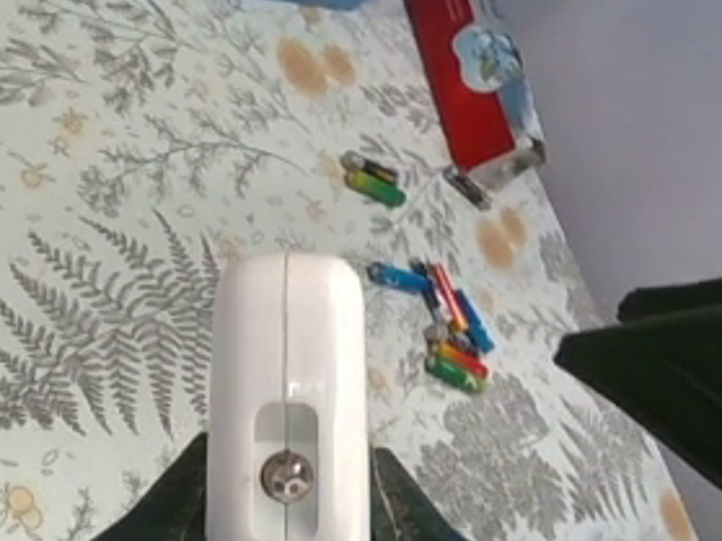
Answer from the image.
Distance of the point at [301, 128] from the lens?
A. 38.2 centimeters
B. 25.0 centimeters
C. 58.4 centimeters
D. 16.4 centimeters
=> C.
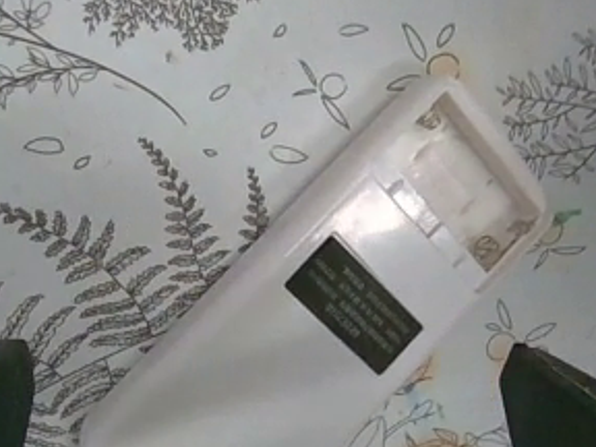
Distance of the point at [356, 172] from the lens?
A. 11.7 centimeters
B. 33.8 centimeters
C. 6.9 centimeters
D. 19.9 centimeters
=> D.
